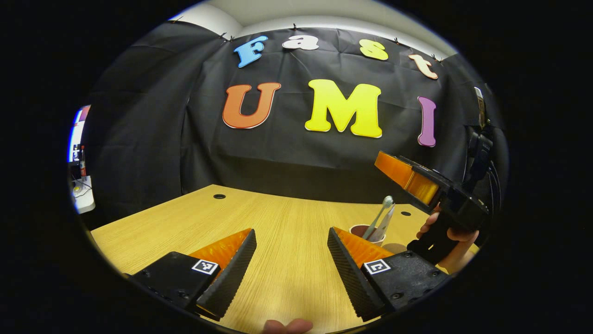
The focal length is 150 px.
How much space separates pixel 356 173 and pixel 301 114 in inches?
14.45

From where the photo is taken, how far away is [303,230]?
35.9 cm

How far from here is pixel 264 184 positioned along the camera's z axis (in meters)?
0.641

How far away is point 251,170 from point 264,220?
312mm

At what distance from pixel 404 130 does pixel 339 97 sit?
1.142ft

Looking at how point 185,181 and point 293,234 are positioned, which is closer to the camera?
point 293,234

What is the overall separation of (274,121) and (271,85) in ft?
0.723

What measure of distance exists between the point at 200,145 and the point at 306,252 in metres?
0.681

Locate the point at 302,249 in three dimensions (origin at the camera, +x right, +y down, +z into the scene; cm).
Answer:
(1.5, 19.3, 27.8)

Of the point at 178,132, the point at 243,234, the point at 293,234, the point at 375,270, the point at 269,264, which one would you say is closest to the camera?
the point at 375,270

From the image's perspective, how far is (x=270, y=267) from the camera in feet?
0.684

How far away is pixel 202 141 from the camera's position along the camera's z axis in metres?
0.599

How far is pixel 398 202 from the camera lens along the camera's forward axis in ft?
1.967

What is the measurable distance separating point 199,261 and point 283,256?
230 mm

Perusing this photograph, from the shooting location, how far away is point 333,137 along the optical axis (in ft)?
1.927

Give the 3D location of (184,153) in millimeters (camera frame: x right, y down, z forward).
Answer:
(-540, -94, 566)

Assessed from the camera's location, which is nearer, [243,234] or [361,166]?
[243,234]

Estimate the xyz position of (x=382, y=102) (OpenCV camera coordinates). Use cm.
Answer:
(40.7, -36.0, 53.4)

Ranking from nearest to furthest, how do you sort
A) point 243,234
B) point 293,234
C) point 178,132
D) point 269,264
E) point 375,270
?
point 375,270
point 243,234
point 269,264
point 293,234
point 178,132

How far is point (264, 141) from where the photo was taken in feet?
2.018

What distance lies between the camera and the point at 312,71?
0.557m

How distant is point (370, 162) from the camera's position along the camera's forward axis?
1.897 ft

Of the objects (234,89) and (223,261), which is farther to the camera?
(234,89)
